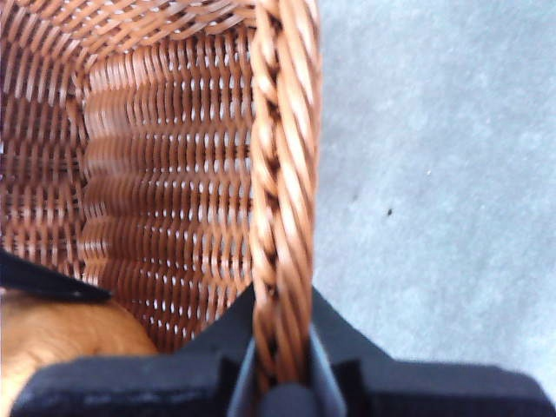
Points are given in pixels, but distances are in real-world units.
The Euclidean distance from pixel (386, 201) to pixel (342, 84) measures 3.5 inches.
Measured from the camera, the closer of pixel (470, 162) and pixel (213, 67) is pixel (213, 67).
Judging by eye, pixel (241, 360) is 2.9 inches from the camera.
